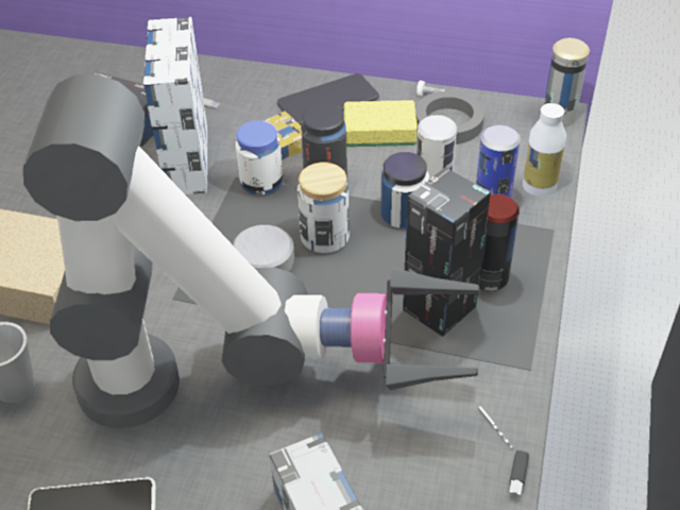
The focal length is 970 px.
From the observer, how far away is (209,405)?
118.4 centimetres

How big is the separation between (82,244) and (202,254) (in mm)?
125

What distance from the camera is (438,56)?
1.693 m

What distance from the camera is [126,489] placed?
3.591 ft

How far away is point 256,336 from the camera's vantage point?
1.097 m

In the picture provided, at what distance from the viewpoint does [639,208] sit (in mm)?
2423

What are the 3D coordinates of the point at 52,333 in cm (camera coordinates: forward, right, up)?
(104.8, -31.4, -8.5)

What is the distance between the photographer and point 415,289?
3.725 feet

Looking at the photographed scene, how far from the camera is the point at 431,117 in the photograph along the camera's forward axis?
1.357m

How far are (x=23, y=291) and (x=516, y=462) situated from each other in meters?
0.652

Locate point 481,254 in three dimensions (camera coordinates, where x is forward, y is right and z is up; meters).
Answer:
(1.212, 0.177, 0.001)

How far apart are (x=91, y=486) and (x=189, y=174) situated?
508 mm

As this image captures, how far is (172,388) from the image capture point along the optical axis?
3.852 ft

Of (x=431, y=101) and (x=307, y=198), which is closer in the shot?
(x=307, y=198)

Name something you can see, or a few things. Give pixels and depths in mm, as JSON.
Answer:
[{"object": "jar", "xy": [323, 207], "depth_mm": 1292}, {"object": "box", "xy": [445, 245], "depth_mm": 1139}]

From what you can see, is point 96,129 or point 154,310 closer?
point 96,129

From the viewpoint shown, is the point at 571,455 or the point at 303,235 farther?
the point at 571,455

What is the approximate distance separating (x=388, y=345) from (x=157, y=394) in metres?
0.282
